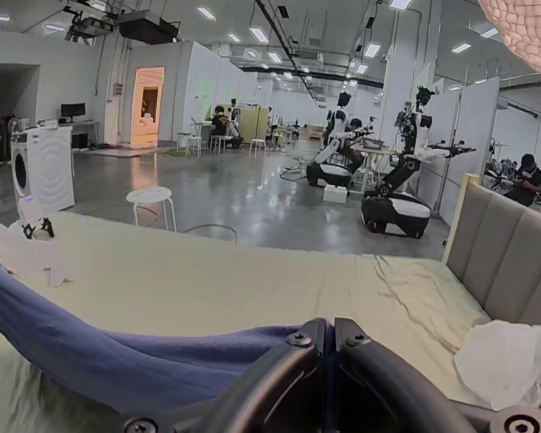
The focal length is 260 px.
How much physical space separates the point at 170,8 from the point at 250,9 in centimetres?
217.4

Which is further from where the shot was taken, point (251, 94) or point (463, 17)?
point (251, 94)

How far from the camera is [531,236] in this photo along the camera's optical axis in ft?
1.417

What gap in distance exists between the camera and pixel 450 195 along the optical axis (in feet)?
8.538

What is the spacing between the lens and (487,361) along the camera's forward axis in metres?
0.369

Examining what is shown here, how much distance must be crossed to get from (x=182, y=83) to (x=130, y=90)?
1.716 meters

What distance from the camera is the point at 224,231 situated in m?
2.301

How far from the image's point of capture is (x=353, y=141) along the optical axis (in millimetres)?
3802

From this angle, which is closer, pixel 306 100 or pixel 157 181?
pixel 157 181

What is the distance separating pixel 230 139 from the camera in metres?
6.674

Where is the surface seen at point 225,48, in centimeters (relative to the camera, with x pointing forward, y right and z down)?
(673.5, -157.0, -481.5)

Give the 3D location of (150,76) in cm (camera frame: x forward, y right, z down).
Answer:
(646.8, -362.0, -379.0)

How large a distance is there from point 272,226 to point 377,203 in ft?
3.347

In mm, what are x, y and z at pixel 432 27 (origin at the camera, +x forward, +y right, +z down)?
(4023, 3294, -4236)

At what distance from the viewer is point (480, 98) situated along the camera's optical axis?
6.256 ft

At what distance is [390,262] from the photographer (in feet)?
3.034

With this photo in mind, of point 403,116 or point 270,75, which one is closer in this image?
point 403,116

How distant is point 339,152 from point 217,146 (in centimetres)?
365.0

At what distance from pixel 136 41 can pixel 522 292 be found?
29.625 feet

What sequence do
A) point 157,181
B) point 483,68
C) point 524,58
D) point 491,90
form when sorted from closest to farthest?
point 524,58 → point 491,90 → point 157,181 → point 483,68

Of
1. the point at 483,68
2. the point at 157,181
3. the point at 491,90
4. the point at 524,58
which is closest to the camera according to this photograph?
the point at 524,58

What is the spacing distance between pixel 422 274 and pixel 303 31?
25.841ft

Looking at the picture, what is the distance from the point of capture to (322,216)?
2825 millimetres
